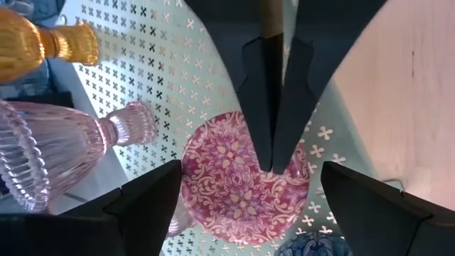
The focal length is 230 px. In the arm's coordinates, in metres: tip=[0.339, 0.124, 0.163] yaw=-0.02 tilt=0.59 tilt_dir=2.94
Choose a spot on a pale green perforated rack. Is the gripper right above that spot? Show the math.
Pale green perforated rack: pixel (156, 64)
Spot straight below the gripper: (250, 170)
Error right in the image ≈ -0.108 m
Error up in the image ≈ 0.052 m
Image right, in the arm's axes = (cos(yaw), sin(yaw)) = (cos(-0.02), sin(-0.02)) = (1.000, -0.020)
Image up, in the arm's axes = (-sin(yaw), cos(yaw)) = (0.020, 1.000)
Move = error right × image right + error up × image up = -0.108 × (1.000, -0.020) + 0.052 × (0.020, 1.000) = (-0.107, 0.054) m
Goal = tip + move = (0.339, 0.124) + (-0.107, 0.054) = (0.232, 0.178) m
Length of the move = √((-0.107)² + 0.054²) = 0.120 m
Lined up (within 0.02 m)? 0.120 ≥ 0.02, so no
